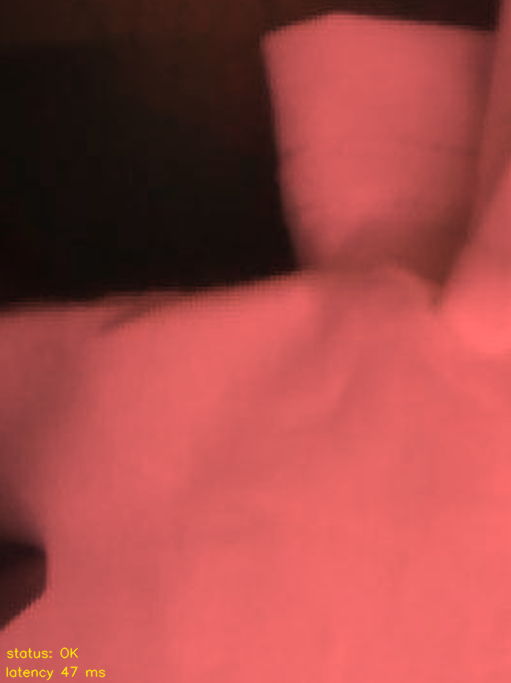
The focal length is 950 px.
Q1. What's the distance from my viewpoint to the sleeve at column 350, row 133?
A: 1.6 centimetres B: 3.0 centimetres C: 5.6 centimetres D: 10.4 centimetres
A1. D

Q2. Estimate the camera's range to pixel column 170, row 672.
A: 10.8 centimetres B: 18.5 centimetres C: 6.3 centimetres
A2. A

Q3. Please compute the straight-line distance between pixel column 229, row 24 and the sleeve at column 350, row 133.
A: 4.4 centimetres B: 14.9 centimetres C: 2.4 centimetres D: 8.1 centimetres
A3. C

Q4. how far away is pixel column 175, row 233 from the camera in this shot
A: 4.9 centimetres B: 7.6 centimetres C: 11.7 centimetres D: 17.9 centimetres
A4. C

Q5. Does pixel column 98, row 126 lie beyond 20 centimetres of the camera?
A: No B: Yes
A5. A

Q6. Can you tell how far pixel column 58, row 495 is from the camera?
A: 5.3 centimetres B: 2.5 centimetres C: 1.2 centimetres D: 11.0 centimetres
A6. D

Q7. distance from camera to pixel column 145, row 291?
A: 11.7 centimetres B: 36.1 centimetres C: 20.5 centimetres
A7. A

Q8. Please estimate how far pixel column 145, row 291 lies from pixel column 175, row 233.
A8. 0.8 centimetres

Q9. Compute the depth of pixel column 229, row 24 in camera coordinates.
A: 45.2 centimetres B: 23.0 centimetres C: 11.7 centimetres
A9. C

